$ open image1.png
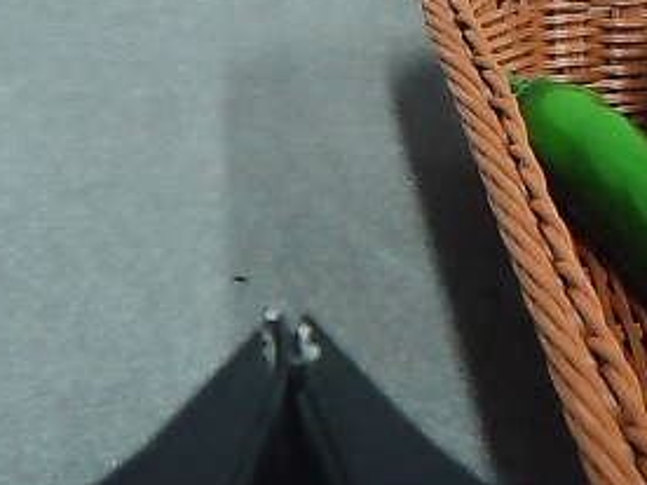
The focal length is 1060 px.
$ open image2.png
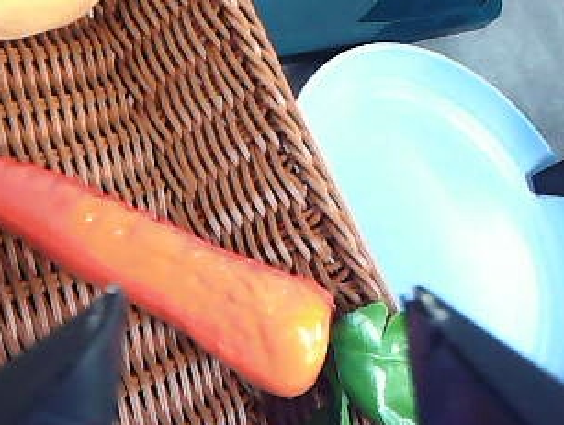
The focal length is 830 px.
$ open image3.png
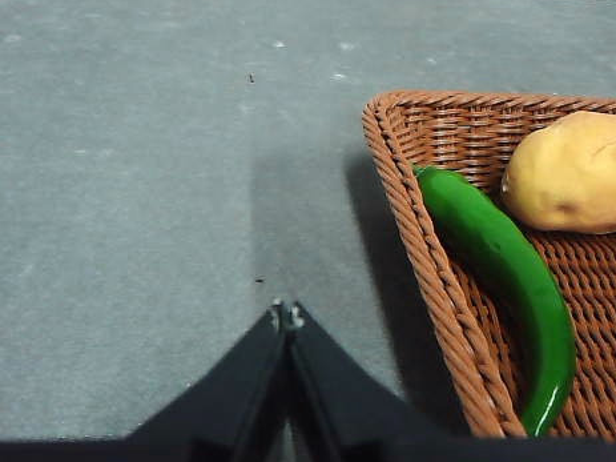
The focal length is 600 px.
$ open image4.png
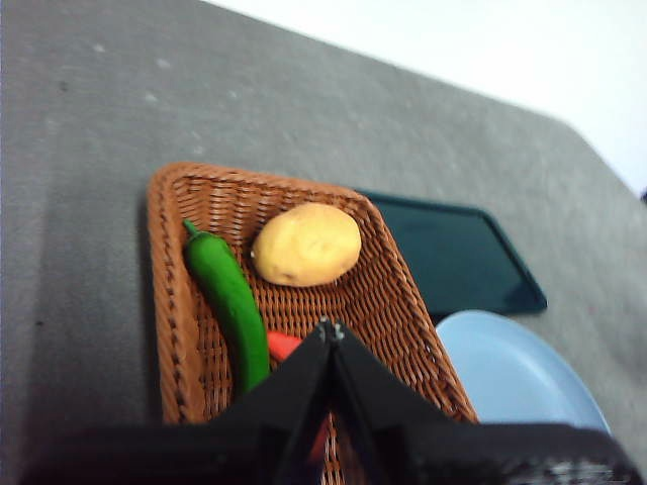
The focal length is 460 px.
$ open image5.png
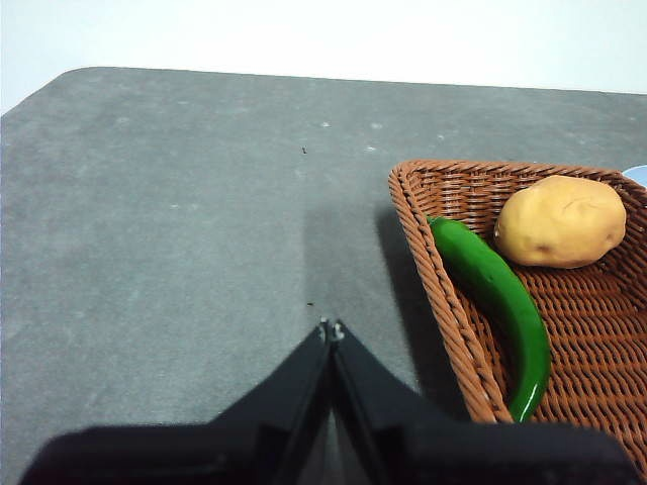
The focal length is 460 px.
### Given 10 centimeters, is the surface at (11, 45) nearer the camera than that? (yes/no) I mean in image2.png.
No.

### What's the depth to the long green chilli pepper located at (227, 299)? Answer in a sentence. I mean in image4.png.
I'd estimate 30.7 centimeters.

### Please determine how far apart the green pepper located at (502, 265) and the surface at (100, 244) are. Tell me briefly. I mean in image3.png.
Looks like 20.1 centimeters.

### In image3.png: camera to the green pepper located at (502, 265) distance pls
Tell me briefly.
Around 28.2 centimeters.

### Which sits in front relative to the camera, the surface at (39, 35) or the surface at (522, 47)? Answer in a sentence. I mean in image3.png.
The closer one is the surface at (39, 35).

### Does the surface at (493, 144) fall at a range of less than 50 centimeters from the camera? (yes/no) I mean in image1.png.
Yes.

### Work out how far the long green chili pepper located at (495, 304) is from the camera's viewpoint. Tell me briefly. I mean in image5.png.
Depth: 27.6 centimeters.

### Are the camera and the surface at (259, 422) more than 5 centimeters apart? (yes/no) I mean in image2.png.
Yes.

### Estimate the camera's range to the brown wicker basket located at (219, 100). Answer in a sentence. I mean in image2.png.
The camera is 31.7 centimeters from the brown wicker basket located at (219, 100).

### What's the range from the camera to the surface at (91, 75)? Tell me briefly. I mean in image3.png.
Close to 47.2 centimeters.

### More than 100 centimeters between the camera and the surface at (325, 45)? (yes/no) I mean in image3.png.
No.

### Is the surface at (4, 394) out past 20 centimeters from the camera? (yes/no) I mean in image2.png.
No.

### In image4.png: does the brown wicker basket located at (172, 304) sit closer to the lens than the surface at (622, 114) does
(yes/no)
Yes.

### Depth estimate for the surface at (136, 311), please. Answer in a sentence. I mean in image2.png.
It's 30.2 centimeters away.

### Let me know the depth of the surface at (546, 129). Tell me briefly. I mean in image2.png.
Approximately 50.2 centimeters.

